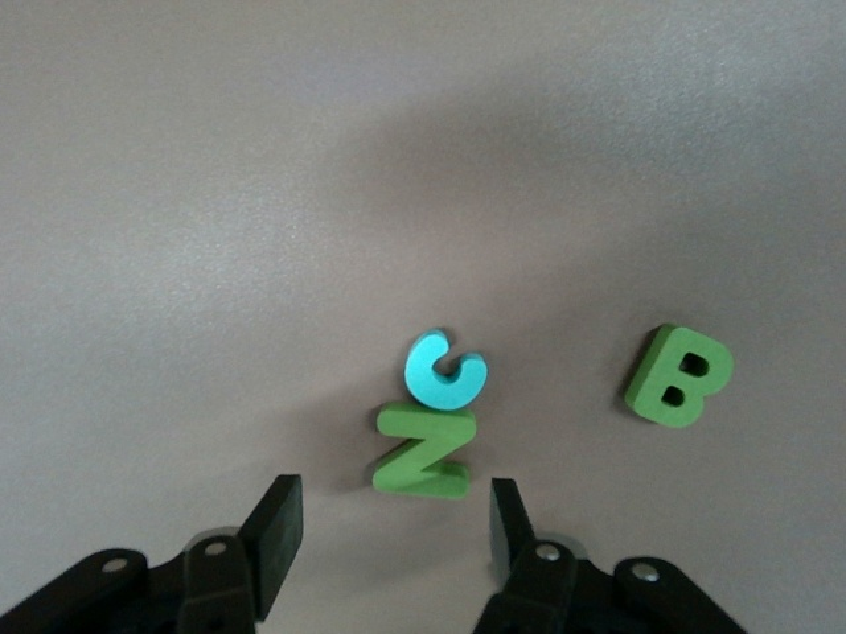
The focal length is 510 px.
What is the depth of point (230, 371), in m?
0.168
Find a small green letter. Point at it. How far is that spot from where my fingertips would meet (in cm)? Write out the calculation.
Where the fingertips would meet: at (395, 516), depth: about 16.4 cm
Small green letter: at (685, 366), depth: about 16.6 cm
Ahead = object depth - fingertip depth = 16.6 - 16.4 = 0.2 cm
Right of the fingertips: about 9.5 cm
Down from the fingertips: about -4.8 cm
Total distance = sqrt(ahead^2 + right^2 + down^2) = sqrt(0.2^2 + 9.5^2 + (-4.8)^2) = 10.6 cm
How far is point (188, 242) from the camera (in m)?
0.159
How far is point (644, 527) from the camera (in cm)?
18.2
